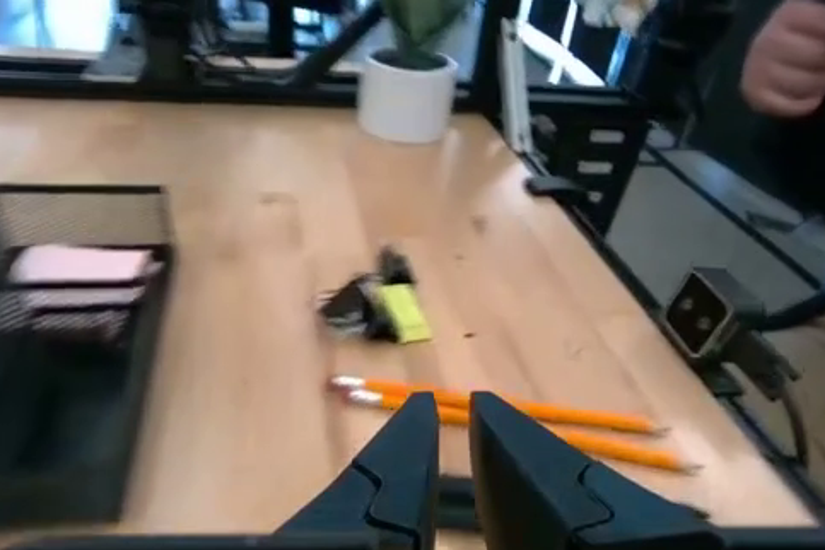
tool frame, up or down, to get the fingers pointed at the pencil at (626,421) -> down
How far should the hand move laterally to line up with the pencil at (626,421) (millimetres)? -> right 114
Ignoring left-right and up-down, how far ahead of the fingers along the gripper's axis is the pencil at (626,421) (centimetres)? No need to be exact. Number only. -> 17
